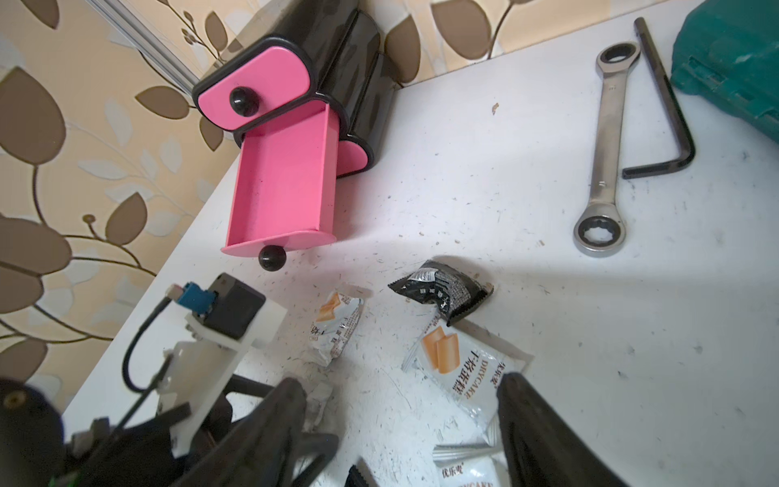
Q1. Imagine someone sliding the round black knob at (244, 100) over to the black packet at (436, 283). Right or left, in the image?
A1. right

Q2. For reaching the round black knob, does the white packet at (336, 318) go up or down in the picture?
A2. up

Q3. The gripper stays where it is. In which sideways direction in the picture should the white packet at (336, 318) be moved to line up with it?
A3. right

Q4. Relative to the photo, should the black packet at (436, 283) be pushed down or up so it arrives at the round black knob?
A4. up

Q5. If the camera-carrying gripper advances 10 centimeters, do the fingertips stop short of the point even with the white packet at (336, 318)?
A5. yes

